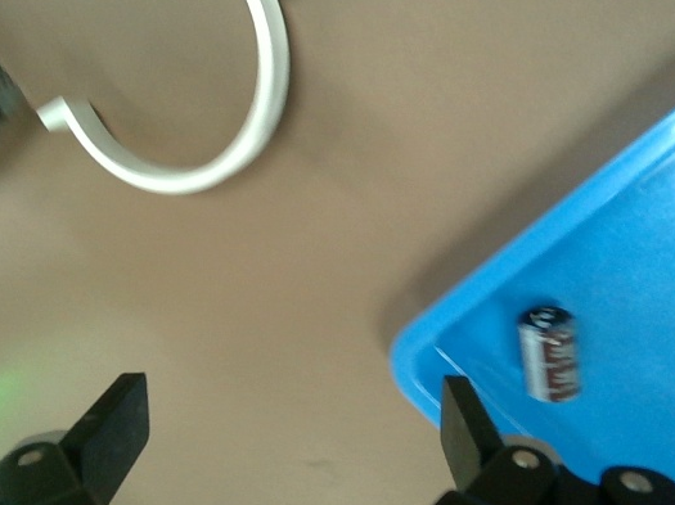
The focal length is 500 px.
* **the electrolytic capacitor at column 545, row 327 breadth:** 29 mm
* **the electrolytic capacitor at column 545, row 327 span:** 55 mm
